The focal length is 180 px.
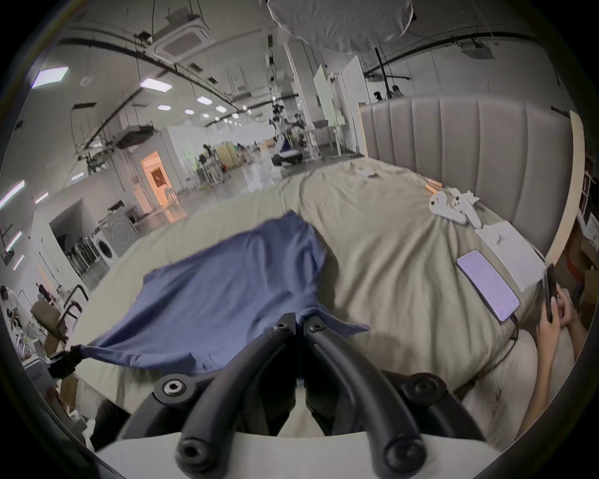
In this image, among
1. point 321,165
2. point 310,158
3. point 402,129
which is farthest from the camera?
point 310,158

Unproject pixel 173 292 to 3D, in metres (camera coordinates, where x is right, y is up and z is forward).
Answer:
(-0.363, -0.151, 0.411)

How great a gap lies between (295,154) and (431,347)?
415.0 cm

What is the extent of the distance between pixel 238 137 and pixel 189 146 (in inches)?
81.92

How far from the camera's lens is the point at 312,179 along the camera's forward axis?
896 mm

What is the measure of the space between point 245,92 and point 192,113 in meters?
2.358

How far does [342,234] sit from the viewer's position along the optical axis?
1.455 ft

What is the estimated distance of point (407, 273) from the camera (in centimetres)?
28.7

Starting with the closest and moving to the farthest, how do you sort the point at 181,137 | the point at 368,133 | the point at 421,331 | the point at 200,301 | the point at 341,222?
the point at 421,331 → the point at 200,301 → the point at 341,222 → the point at 368,133 → the point at 181,137

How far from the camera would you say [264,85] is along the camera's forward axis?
17.625 feet

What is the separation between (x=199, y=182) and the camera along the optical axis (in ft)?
19.273

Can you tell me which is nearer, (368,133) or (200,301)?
(200,301)

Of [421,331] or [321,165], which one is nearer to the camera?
[421,331]

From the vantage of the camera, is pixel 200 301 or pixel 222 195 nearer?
pixel 200 301

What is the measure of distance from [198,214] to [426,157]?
124.3cm

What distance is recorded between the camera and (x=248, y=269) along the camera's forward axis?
0.422m

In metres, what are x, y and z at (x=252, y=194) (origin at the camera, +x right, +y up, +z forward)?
(-0.269, 0.258, 0.968)

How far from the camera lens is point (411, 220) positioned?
1.346 feet

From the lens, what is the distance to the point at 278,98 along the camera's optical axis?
5.606 metres

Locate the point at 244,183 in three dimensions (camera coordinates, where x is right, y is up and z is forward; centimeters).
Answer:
(-127.3, 129.8, 384.6)

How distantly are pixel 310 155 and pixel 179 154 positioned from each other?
531.1 centimetres

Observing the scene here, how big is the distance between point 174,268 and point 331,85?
442.0 cm

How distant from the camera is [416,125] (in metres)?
0.512
